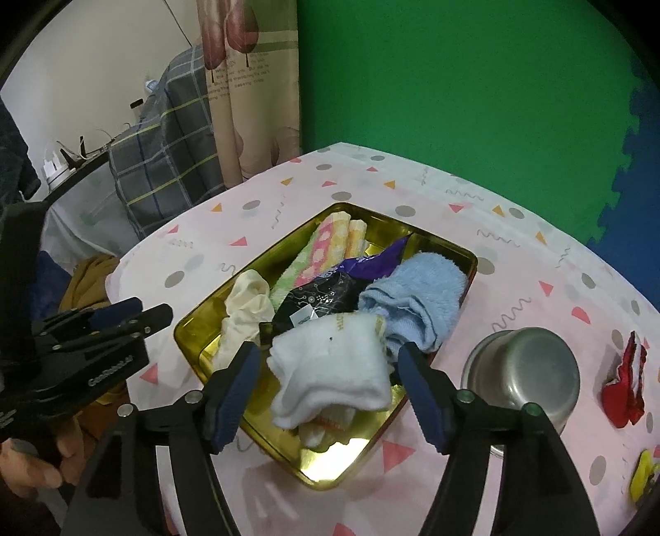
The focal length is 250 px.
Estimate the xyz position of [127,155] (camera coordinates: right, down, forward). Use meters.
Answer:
(-0.625, -0.386, 0.534)

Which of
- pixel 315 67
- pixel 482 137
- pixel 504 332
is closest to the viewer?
pixel 504 332

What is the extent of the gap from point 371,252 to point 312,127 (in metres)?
0.588

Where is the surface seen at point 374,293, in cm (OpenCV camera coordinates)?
(3.2, 1.0, 17.3)

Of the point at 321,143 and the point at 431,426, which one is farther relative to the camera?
the point at 321,143

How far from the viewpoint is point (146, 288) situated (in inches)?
11.38

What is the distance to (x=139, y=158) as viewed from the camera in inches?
22.25

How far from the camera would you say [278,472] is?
0.143 metres

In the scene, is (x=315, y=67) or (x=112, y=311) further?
(x=315, y=67)

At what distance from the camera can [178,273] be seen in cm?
30.2

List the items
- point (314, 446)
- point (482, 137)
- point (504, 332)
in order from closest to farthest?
point (314, 446) < point (504, 332) < point (482, 137)

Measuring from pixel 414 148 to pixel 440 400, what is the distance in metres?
0.538

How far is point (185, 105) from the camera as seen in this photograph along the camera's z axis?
0.566 metres

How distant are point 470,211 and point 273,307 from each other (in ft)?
1.081

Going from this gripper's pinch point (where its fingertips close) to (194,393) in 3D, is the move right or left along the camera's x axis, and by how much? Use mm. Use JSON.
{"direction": "left", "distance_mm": 48}

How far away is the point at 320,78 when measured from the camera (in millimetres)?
542

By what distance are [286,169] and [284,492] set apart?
53.5 cm

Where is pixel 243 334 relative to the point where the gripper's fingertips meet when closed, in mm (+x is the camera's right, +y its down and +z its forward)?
(-62, 3, 42)

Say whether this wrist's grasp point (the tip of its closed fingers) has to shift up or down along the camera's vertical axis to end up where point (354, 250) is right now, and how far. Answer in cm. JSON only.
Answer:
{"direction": "up", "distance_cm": 6.4}

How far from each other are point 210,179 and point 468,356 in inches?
34.11

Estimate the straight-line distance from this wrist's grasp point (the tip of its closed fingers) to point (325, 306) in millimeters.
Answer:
50

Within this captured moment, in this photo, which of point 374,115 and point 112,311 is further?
point 374,115

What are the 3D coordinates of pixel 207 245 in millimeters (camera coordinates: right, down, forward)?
(-174, -48, 335)

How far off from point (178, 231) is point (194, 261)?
0.119 meters

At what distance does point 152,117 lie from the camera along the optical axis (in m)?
0.561

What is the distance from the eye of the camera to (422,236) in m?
0.242

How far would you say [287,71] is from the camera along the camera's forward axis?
472mm
